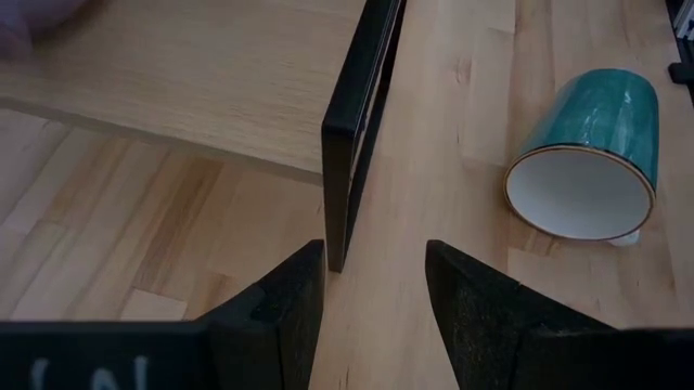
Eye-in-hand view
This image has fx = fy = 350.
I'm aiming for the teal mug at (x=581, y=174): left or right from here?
The answer is right.

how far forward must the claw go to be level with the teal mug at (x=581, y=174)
13.9 cm more.

